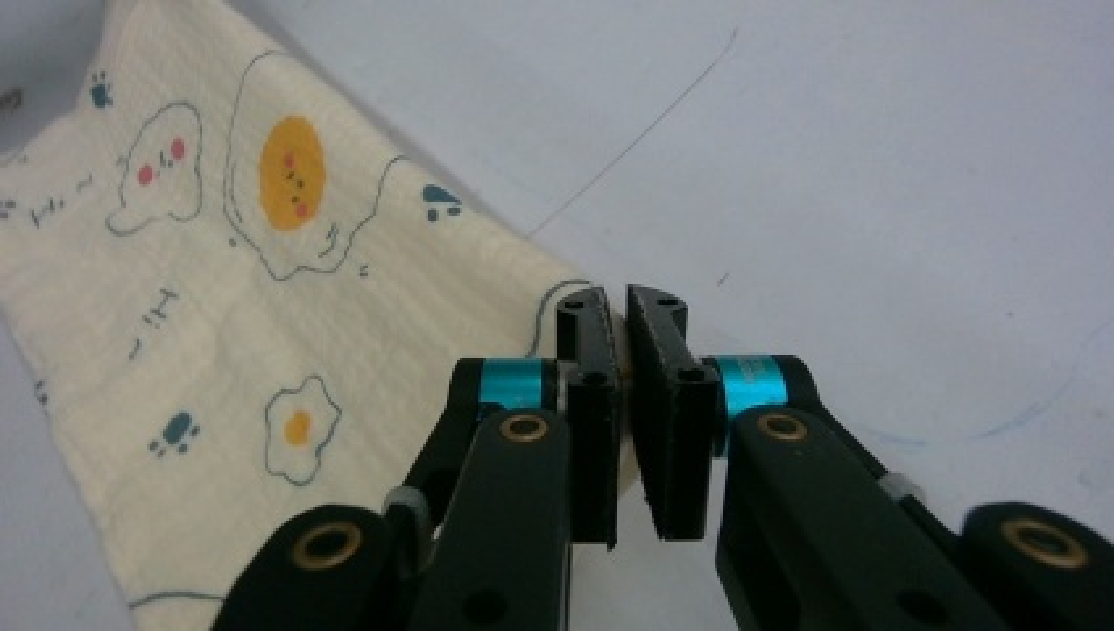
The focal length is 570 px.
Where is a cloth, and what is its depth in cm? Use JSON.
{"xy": [256, 282], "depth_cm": 20.6}
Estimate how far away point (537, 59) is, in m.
0.218
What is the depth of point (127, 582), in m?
0.158
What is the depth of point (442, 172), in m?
0.202
